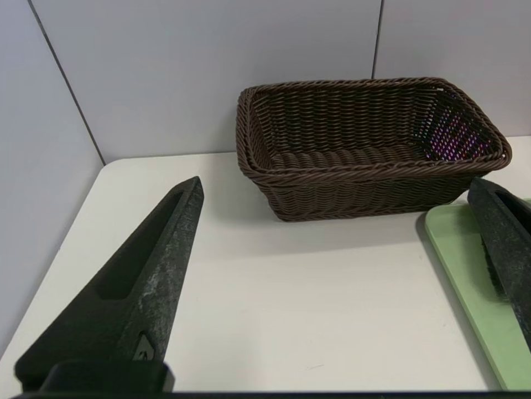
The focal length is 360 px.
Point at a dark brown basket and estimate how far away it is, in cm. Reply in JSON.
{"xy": [366, 147], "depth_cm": 54.0}
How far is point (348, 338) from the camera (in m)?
0.33
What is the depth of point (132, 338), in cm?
6.8
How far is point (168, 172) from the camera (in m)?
0.51
